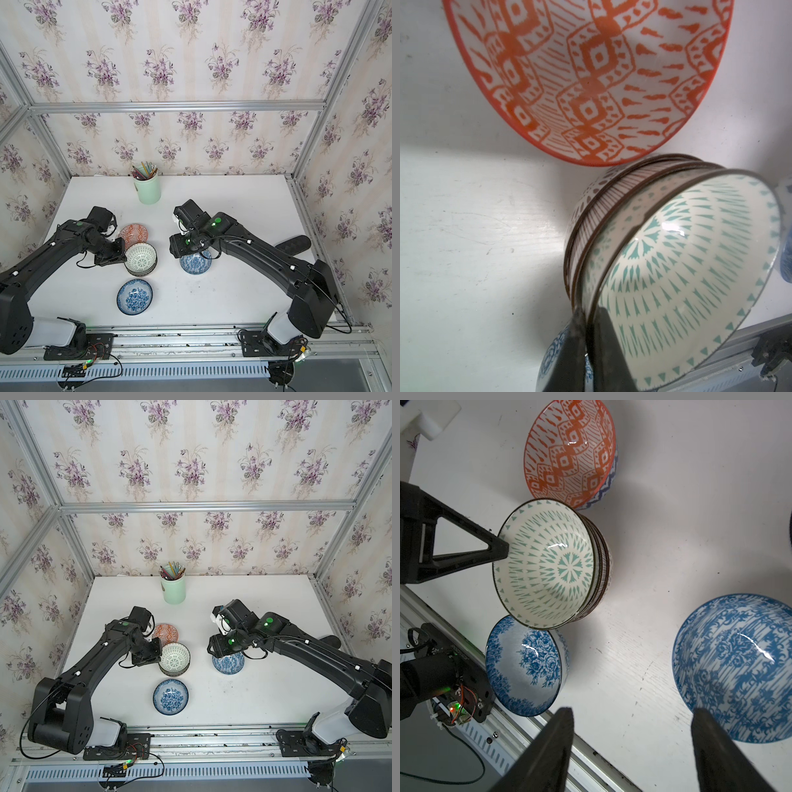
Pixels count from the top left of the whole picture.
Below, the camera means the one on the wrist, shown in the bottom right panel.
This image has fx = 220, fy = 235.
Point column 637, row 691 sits 27.0 cm from the camera.
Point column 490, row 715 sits 39.0 cm from the camera.
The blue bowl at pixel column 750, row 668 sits 20.1 cm from the camera.
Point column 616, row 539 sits 27.9 cm from the camera.
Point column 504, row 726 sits 37.6 cm from the camera.
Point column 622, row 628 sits 27.8 cm from the camera.
